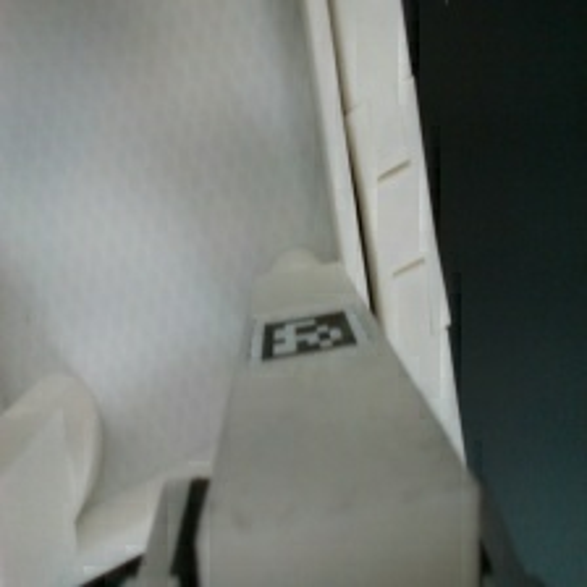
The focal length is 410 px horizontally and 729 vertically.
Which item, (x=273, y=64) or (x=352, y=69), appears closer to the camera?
(x=352, y=69)

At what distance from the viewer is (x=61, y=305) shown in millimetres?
173

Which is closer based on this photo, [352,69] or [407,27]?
[352,69]

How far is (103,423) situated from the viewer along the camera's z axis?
177 millimetres

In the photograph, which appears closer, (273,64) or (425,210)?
(425,210)

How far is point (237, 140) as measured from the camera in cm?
16.6

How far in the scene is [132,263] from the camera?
17.1cm

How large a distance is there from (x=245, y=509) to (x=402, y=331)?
100mm

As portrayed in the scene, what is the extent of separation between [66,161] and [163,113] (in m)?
0.041

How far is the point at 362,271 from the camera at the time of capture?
143 mm

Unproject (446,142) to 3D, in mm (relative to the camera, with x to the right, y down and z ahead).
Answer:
(60, -33, 168)

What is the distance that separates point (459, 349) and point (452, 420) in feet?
0.106

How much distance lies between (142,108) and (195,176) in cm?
2.5

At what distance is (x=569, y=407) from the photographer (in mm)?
180

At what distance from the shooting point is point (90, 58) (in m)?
0.163

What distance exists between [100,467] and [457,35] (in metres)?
0.177

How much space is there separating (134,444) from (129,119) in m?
0.077

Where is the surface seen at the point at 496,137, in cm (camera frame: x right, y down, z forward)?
(8.1, -3.4, 16.8)

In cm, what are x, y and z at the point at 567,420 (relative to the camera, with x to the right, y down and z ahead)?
(11.8, 3.2, 18.1)

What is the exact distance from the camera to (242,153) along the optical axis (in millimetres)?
167

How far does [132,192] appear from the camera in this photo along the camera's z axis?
6.62 inches
